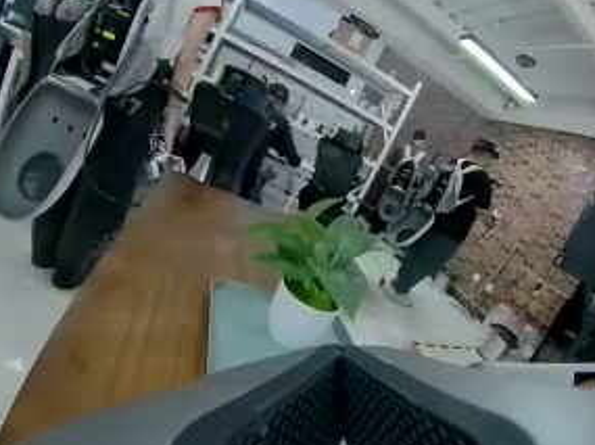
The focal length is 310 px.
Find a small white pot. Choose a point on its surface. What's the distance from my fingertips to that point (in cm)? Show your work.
Where the fingertips would meet: pixel (365, 331), depth ≈ 11.0 cm
Small white pot: pixel (299, 324), depth ≈ 42.5 cm
Ahead = object depth - fingertip depth = 42.5 - 11.0 = 31.5 cm
Right of the fingertips ≈ -7.1 cm
Down from the fingertips ≈ 14.4 cm
Total distance = √(ahead² + right² + down²) = √(31.5² + (-7.1)² + 14.4²) = 35.4 cm
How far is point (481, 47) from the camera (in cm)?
271.6
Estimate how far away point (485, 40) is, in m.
3.497
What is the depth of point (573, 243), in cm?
279.6
